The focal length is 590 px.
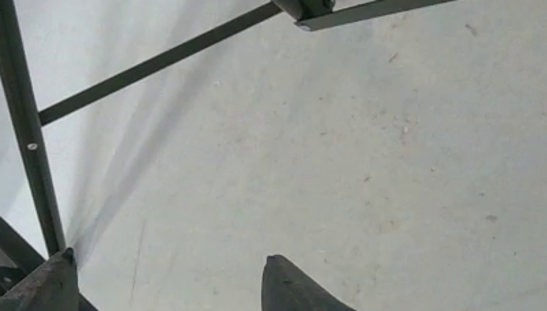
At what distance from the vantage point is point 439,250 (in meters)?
0.286

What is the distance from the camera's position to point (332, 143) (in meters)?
0.325

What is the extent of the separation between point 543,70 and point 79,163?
11.85 inches

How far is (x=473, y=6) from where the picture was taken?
30.4 cm

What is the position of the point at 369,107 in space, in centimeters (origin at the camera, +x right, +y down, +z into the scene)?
(4.8, -2.4, 31.9)

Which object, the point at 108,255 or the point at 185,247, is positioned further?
the point at 108,255

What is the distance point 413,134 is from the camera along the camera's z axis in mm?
305

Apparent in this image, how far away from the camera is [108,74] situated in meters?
0.430

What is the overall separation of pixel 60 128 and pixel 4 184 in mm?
81

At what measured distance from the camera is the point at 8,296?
0.340 feet

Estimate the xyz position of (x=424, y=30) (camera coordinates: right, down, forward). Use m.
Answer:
(0.073, -0.061, 0.313)

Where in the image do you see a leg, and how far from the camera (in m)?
(0, 50), 0.232 m

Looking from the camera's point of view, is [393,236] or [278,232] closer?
[393,236]

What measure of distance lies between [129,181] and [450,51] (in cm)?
21.5

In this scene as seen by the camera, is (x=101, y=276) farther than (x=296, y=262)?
Yes

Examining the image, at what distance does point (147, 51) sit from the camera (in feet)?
1.357

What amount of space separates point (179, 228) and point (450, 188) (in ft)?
0.532

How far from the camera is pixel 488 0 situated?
30.1 centimetres
